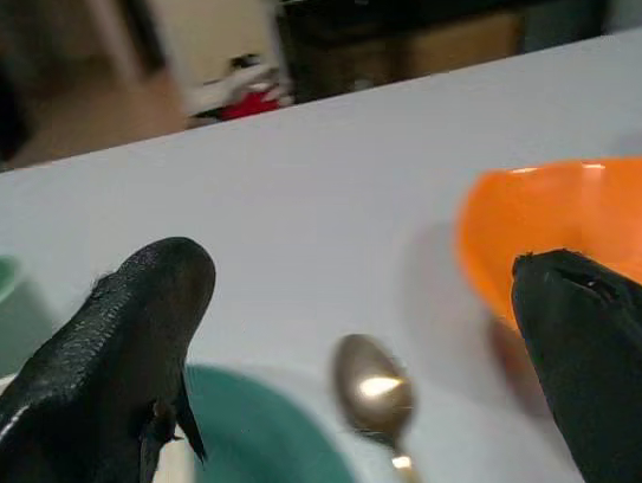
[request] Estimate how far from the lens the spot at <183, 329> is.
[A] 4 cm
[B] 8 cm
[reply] B
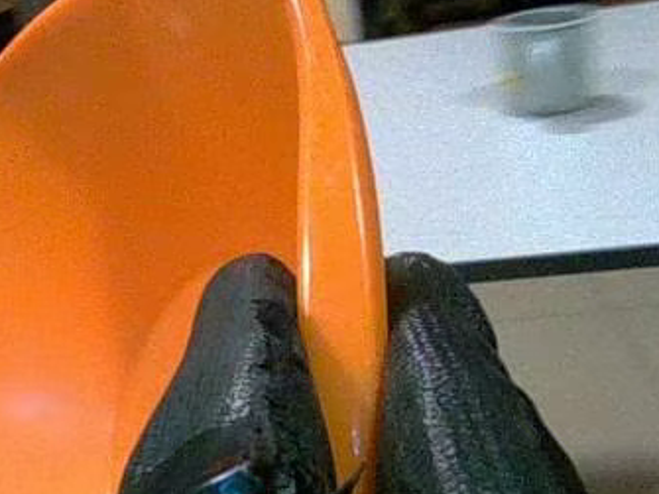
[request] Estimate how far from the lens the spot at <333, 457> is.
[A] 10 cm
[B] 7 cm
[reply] B
